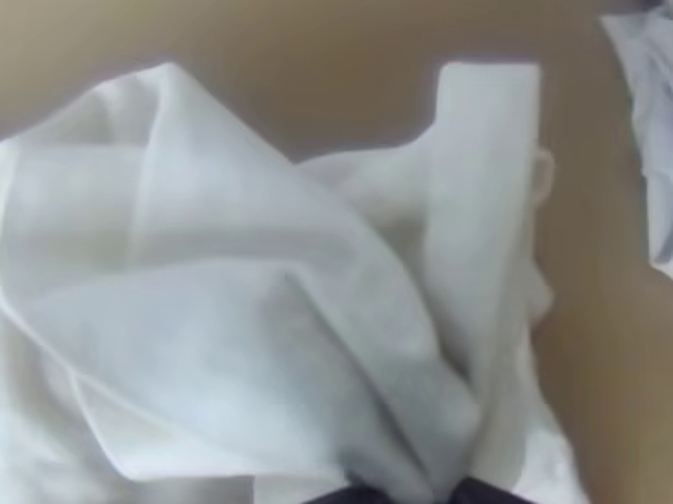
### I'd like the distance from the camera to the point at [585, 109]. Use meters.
0.378 meters

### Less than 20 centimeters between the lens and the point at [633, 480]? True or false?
false

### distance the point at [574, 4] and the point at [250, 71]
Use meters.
0.254 meters

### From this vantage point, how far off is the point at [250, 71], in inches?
11.3 inches

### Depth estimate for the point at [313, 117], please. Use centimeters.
29.3 centimeters

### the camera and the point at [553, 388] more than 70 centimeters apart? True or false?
false

